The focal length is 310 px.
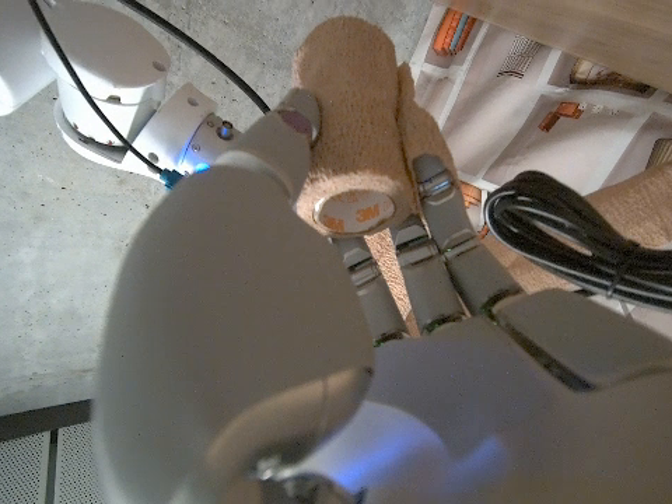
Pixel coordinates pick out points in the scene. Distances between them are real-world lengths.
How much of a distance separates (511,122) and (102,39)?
2.286 feet

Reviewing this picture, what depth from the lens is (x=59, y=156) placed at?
0.678 metres

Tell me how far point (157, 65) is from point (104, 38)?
0.032 m

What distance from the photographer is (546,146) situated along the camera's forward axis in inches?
23.19

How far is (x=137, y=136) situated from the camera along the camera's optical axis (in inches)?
9.30

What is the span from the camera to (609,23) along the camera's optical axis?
405 millimetres

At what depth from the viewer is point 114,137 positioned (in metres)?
0.233

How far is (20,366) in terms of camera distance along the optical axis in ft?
3.177

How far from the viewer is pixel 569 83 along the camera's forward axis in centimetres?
58.5

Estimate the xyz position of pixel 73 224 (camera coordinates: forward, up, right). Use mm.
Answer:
(777, 60, -637)

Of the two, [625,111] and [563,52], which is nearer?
[625,111]

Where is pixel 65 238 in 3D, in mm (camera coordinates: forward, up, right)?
(790, 30, -669)

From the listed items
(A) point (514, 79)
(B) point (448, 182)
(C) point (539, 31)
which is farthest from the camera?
(A) point (514, 79)

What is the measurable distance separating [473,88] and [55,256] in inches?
43.10

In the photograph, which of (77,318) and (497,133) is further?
(77,318)

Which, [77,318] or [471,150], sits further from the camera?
[77,318]

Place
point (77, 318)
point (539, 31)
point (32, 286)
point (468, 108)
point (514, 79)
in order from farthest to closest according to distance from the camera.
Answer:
point (77, 318) > point (32, 286) > point (468, 108) > point (514, 79) > point (539, 31)

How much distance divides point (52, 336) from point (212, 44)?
912 millimetres

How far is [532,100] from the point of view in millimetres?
629

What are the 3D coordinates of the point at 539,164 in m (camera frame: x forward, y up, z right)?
(0.599, 0.156, 0.398)

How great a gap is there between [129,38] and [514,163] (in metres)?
0.653

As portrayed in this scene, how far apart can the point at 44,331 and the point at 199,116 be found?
41.78 inches

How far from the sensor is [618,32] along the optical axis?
1.348ft
